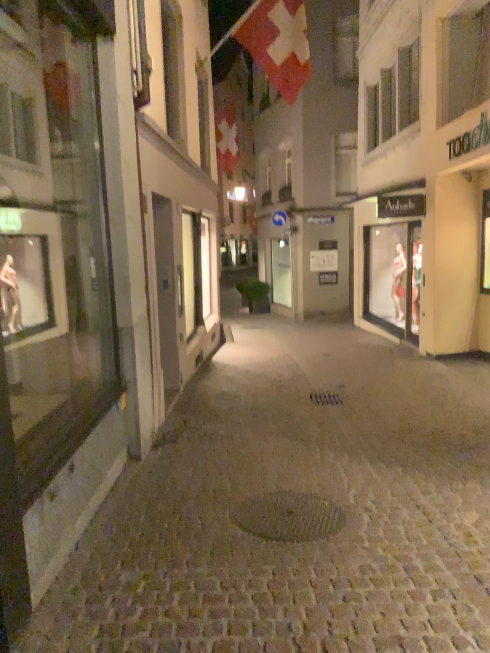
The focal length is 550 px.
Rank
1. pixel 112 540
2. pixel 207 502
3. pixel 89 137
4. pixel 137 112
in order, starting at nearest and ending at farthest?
1. pixel 112 540
2. pixel 207 502
3. pixel 89 137
4. pixel 137 112

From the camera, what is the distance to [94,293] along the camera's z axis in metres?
4.12

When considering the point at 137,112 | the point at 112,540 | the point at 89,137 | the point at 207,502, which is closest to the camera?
the point at 112,540

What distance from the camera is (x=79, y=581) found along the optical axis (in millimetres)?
2631

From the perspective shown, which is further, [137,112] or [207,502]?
[137,112]

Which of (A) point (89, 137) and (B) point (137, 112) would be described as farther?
(B) point (137, 112)

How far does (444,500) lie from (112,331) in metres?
2.68

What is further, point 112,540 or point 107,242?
point 107,242

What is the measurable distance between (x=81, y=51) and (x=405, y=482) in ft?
12.6

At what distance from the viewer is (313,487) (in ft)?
12.4

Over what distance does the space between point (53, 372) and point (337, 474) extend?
7.48 ft

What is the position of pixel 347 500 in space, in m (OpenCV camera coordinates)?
(0.68, 1.19, 3.58)

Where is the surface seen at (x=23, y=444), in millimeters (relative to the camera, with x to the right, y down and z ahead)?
(-1111, 626, 2742)

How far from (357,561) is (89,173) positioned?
10.2 feet

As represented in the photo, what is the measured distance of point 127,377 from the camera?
4410 millimetres

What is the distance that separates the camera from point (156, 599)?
248 cm

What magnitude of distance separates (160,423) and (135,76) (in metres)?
2.98

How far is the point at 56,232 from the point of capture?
3518 millimetres

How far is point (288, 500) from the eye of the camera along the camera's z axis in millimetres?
3576

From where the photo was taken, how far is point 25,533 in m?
2.56

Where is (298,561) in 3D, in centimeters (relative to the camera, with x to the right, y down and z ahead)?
(28, 125, 283)

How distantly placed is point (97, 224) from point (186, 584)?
258 cm

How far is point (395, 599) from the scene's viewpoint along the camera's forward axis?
2.49 meters
